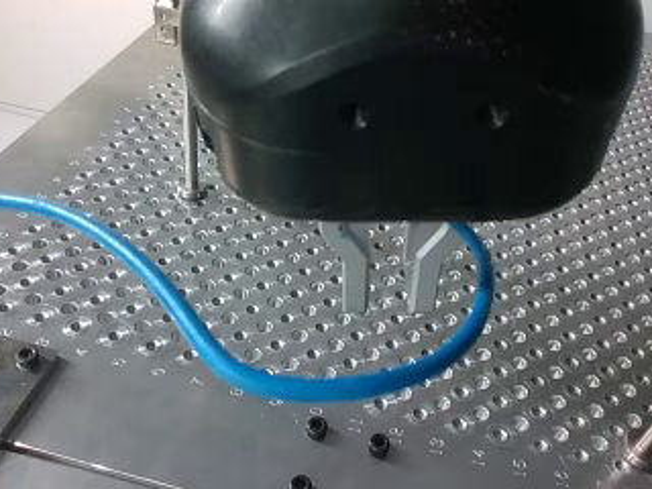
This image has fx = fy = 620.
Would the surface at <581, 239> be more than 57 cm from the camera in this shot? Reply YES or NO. NO.
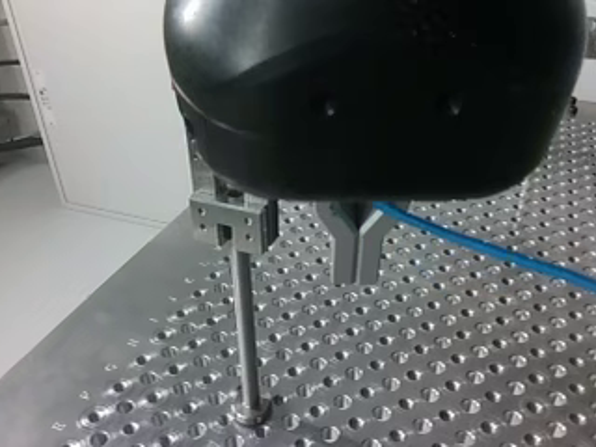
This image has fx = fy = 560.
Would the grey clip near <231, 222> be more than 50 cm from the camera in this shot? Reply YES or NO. NO.
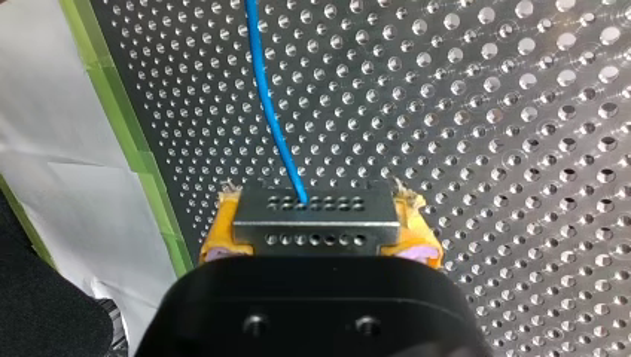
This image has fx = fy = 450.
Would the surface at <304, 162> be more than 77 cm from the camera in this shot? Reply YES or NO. NO.
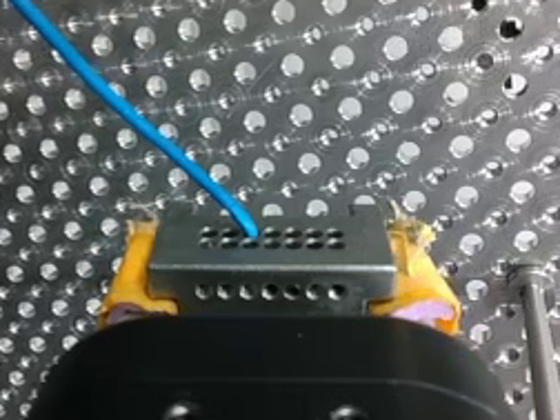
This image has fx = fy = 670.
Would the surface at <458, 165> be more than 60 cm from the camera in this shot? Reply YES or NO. NO.
